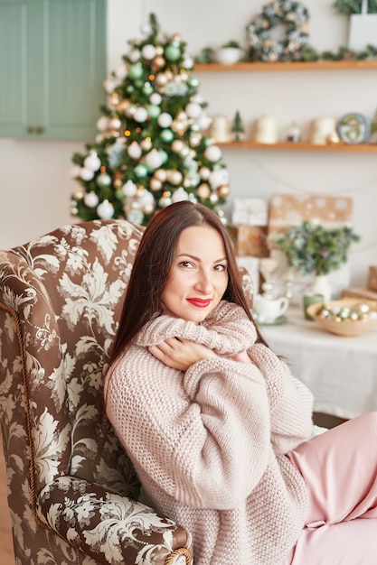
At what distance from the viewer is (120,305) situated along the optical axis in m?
1.75

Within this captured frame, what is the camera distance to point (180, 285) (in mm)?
1433

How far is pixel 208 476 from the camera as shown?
1.28 meters

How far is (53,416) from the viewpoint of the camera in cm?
141

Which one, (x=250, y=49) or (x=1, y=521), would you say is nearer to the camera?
(x=1, y=521)

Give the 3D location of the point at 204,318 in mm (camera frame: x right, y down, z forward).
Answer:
(35, 76, 1518)

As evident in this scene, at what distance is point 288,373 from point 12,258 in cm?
65

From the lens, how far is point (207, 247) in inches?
57.0

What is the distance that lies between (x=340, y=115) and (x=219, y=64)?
0.70m

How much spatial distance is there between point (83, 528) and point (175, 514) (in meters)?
0.19

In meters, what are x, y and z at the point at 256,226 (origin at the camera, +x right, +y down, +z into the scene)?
(0.36, -0.30, 3.82)

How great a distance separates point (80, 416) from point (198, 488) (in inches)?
14.6

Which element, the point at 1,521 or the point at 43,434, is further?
the point at 1,521

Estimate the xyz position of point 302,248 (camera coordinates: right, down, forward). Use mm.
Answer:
(553, -164, 3457)

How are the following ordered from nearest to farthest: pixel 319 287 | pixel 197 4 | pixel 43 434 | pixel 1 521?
pixel 43 434, pixel 1 521, pixel 319 287, pixel 197 4

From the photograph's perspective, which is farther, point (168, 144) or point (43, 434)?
point (168, 144)

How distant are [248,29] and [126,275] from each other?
2429mm

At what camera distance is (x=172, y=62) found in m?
3.56

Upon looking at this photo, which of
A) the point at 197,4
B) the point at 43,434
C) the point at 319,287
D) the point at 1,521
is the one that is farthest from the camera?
the point at 197,4

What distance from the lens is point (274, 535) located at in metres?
1.38

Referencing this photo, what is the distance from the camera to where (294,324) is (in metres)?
3.00

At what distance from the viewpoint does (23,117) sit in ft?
14.5

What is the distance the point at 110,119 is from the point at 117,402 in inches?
104
